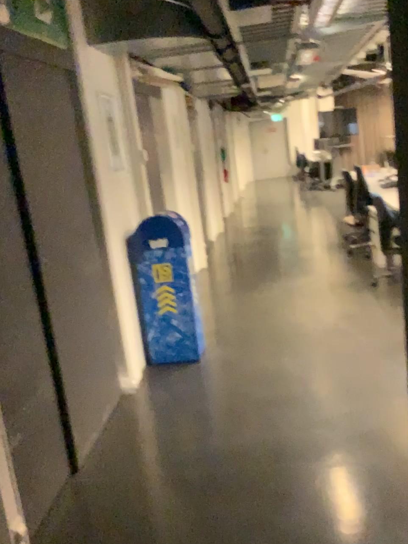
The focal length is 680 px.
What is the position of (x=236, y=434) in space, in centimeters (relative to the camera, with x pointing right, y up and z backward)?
(17, -86, -358)

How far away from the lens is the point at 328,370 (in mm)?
4259

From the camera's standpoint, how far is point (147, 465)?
11.0 ft

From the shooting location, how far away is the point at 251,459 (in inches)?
129

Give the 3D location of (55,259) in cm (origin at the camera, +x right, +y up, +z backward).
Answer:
(-74, 6, -339)

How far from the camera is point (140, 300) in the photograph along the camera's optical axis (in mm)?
4876

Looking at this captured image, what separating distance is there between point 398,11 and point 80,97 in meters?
3.42

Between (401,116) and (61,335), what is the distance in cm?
266

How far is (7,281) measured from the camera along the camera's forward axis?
288 cm

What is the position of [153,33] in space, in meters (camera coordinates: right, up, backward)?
(-0.33, 1.54, -4.52)

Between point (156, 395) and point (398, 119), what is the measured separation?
354 centimetres

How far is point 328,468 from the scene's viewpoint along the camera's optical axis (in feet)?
10.1

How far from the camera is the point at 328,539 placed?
8.29ft

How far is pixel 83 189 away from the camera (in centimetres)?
399

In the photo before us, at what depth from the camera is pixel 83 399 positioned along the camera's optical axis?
11.6 feet

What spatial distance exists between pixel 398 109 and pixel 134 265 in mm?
4005

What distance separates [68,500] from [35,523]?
0.26m
